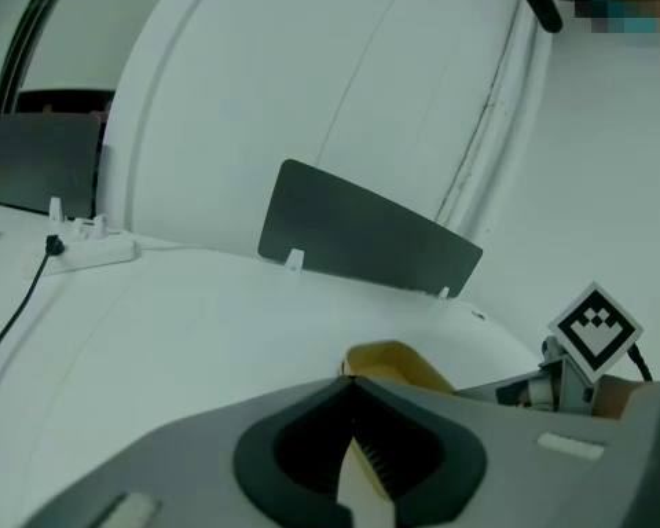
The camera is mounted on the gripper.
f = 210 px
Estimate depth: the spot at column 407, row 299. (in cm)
62.9 cm

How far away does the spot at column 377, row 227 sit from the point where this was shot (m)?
0.541 m

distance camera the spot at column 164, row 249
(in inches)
15.5 in

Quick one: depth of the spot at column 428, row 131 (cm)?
58.7 cm

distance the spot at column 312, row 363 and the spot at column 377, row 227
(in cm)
38.8 cm

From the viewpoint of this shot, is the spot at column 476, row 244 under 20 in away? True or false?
false

